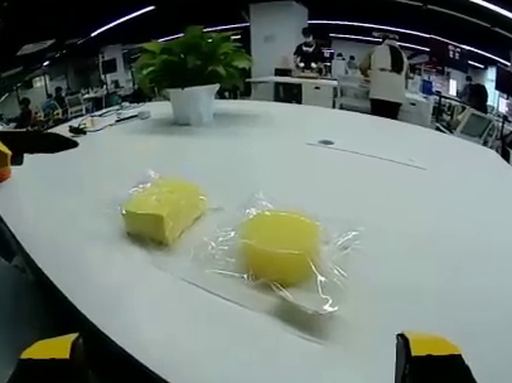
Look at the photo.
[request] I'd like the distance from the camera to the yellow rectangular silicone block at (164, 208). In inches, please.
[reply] 11.6
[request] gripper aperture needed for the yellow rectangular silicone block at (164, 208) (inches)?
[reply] 3.8
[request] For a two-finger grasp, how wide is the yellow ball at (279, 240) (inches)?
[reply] 2.8
